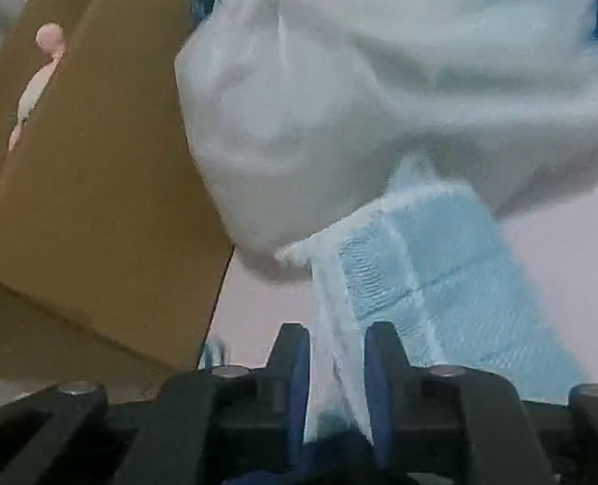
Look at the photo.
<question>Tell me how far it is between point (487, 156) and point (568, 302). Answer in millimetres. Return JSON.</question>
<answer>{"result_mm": 56}</answer>
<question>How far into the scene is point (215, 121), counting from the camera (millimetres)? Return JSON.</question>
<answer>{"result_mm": 274}</answer>
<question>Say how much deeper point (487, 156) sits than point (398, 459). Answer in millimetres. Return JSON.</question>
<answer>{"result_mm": 133}</answer>
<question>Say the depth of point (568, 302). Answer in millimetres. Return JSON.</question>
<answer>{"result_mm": 204}</answer>
